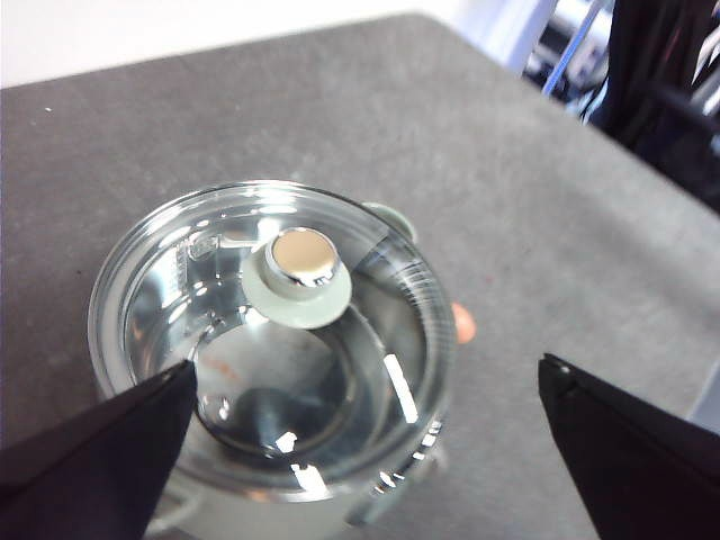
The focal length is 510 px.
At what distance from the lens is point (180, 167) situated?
0.59m

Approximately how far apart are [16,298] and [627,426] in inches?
19.52

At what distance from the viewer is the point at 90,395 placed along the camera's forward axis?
1.348 feet

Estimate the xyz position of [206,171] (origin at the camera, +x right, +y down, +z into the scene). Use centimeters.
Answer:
(-18.8, -11.6, 59.6)

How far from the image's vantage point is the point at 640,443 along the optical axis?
92mm

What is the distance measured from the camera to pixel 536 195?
2.405 feet

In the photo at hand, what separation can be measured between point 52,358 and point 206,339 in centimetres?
12.2

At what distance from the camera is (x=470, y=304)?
0.58 m

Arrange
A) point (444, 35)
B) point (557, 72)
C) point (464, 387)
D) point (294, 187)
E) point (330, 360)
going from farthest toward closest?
point (557, 72) > point (444, 35) > point (464, 387) > point (330, 360) > point (294, 187)

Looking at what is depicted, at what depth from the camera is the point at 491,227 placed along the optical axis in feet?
2.18

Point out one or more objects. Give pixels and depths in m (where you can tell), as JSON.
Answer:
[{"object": "egg", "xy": [464, 324]}, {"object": "lid", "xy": [159, 282], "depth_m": 0.359}]

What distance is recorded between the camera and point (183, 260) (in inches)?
14.67

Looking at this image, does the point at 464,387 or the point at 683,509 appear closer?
the point at 683,509

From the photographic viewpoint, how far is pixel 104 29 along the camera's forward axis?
62.4 cm

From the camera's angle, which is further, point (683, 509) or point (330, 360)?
point (330, 360)

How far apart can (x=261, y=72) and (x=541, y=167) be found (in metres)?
0.44

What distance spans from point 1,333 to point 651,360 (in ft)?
2.14

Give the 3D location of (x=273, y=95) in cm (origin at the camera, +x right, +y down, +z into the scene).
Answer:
(-13.4, -24.9, 72.6)
